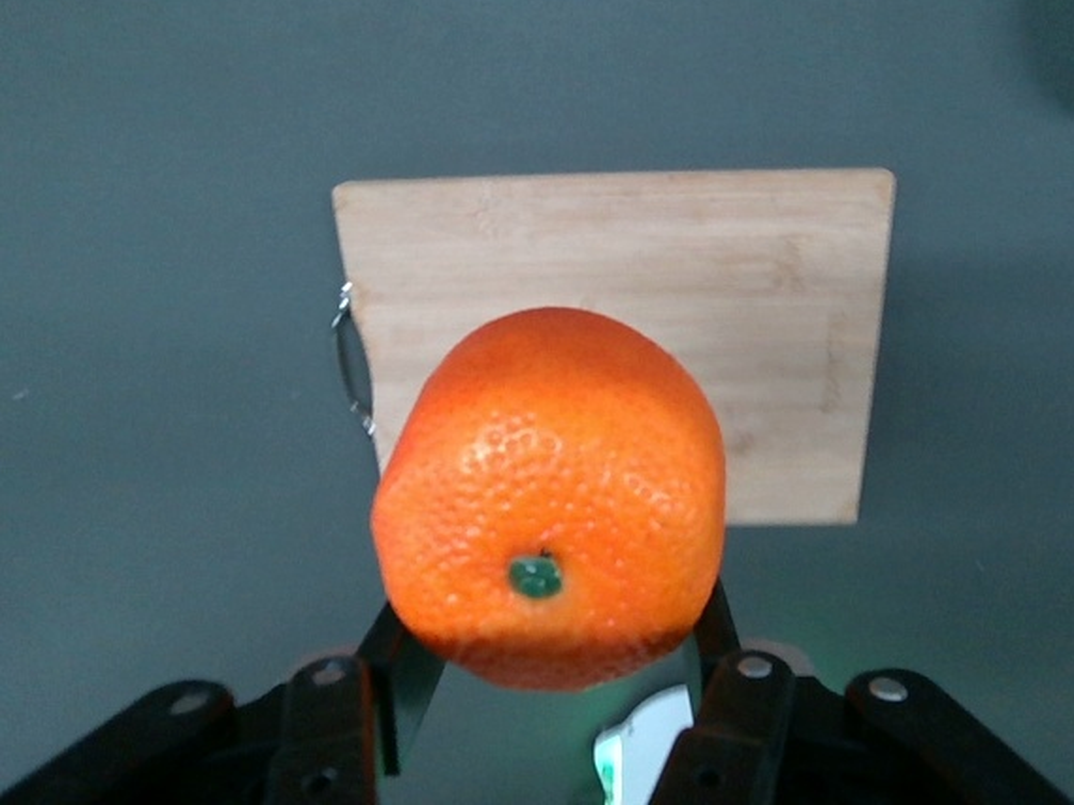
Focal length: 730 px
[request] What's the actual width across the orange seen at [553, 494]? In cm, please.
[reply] Measured across, the orange seen at [553, 494] comes to 6.2 centimeters.
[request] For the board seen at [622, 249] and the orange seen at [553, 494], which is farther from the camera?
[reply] Between the board seen at [622, 249] and the orange seen at [553, 494], the more distant from the lens is the board.
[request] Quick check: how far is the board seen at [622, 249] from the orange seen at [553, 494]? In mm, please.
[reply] The Euclidean distance from the board seen at [622, 249] to the orange seen at [553, 494] measures 334 millimeters.
